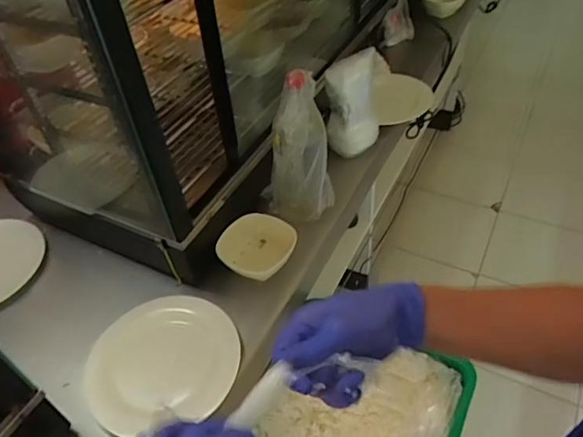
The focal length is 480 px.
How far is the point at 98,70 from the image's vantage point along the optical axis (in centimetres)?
58.8

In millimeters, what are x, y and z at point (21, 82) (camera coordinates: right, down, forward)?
(-393, -198, 688)

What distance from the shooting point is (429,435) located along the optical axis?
30.75 inches

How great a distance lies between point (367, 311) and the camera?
454mm

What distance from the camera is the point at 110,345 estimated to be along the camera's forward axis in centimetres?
75.2

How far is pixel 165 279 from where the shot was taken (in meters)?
0.87

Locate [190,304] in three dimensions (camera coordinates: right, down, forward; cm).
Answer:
(-17.2, 14.6, 81.1)

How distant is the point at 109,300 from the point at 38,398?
0.27 metres

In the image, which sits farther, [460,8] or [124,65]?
[460,8]

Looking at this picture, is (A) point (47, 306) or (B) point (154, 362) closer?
(B) point (154, 362)

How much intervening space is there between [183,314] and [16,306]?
29.7cm

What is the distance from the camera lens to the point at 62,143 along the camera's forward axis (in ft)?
2.55

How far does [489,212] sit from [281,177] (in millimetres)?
1425

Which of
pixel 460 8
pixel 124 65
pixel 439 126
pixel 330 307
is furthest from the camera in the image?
pixel 439 126

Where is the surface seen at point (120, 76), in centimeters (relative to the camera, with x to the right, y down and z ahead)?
(-20.1, -16.7, 55.7)

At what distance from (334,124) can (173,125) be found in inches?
13.19

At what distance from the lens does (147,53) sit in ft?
2.95

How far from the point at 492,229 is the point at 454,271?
24.8 cm

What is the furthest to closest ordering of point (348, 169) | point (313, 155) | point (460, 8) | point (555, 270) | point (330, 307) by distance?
point (555, 270) → point (460, 8) → point (348, 169) → point (313, 155) → point (330, 307)

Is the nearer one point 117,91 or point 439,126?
point 117,91

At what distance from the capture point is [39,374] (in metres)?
0.74

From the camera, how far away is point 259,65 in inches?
40.64

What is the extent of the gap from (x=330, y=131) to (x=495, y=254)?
1168 mm
